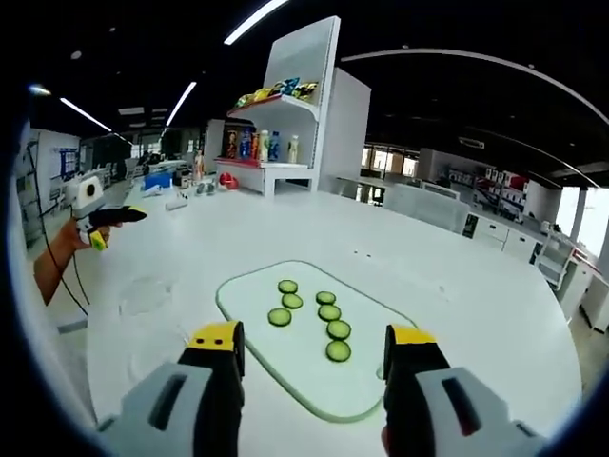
**Question:** Depth of pixel column 344, row 138 from the viewer?
1. 4.20 m
2. 2.88 m
**Answer:** 2.

**Question:** Estimate how far from the lens pixel column 232, row 219 is.
1. 2.92 m
2. 0.28 m
3. 0.61 m
4. 1.34 m
**Answer:** 3.

**Question:** How far away from the viewer does pixel column 331, row 109 sit?
1. 2.50 m
2. 0.78 m
3. 1.40 m
**Answer:** 1.

